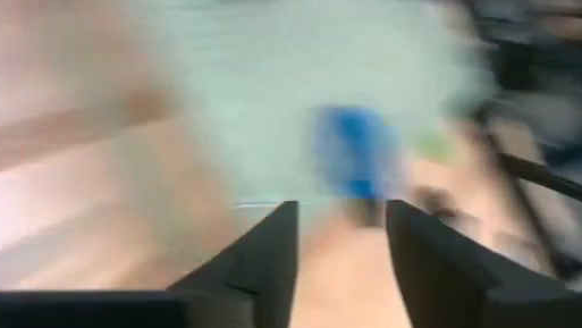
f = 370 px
### Farther one, the spot at pixel <574, 211> or the spot at pixel <98, 200>?
The spot at pixel <574, 211>.

### How much distance separates the camera from the spot at pixel <185, 263> in centimeters? Roughly is fine.
29 centimetres.

### Now determine: the spot at pixel <363, 238> or the spot at pixel <475, 129>, which is farther from the camera?
The spot at pixel <475, 129>.

### how far apart the spot at pixel <98, 200> and the spot at pixel <574, 211>
Measure in centimeters. Roughly is fine.
72 centimetres.

